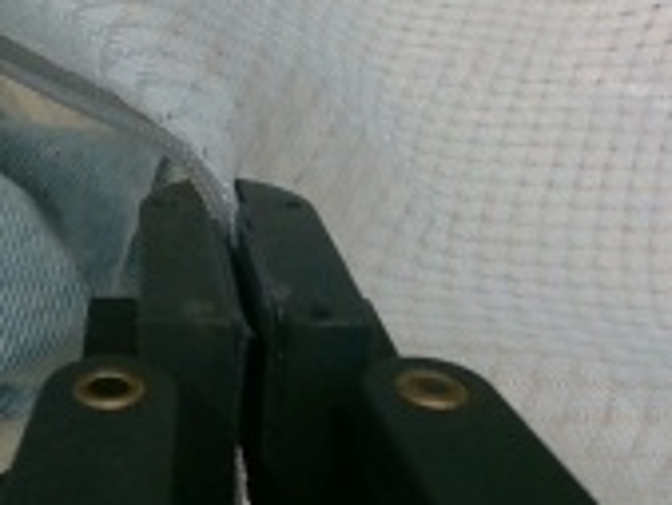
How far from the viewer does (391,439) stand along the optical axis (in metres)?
0.071

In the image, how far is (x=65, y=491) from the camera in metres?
0.060

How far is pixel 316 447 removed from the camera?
83mm

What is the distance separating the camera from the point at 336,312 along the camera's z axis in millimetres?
82

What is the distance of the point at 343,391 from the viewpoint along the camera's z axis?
0.268ft

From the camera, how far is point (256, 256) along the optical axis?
3.61 inches

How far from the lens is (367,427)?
0.075 meters

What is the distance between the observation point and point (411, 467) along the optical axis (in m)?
0.068
